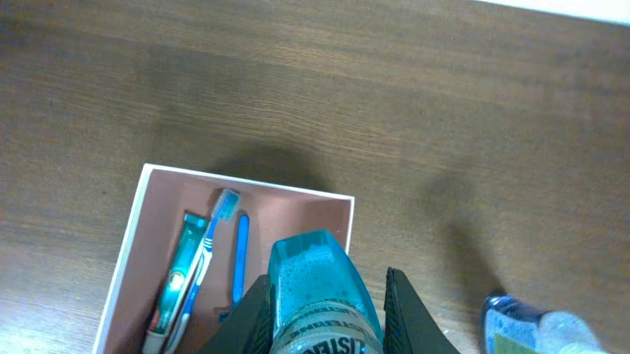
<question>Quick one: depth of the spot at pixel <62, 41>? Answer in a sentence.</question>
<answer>The spot at pixel <62, 41> lies at roughly 0.414 m from the camera.</answer>
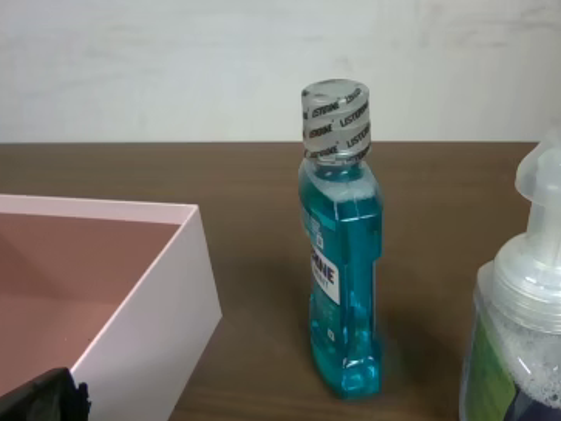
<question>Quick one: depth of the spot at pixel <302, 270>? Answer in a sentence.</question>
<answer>The spot at pixel <302, 270> lies at roughly 0.405 m from the camera.</answer>
